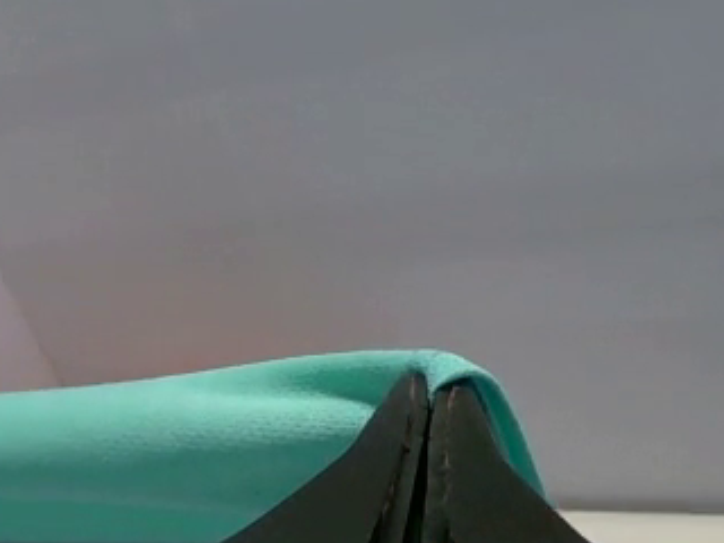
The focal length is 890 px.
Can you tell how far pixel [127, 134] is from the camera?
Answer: The depth is 0.934 m.
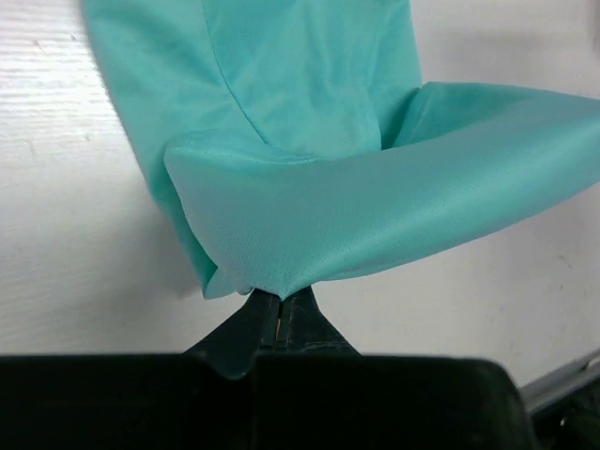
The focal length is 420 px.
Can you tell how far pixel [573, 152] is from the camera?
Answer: The depth is 0.191 m.
